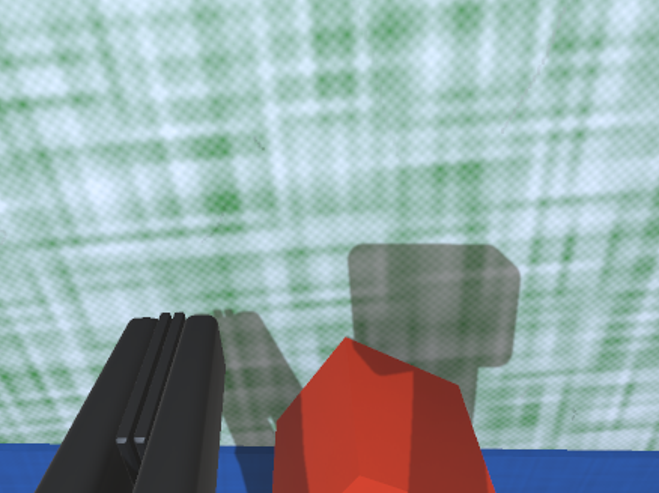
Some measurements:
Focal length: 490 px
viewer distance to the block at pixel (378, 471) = 8.9 centimeters
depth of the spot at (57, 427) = 12.9 centimeters
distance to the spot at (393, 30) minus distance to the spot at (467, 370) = -4.5 centimeters
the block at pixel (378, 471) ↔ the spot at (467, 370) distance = 4.5 centimeters
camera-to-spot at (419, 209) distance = 9.9 centimeters
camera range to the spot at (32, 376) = 11.9 centimeters
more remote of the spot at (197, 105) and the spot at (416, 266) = The spot at (416, 266)
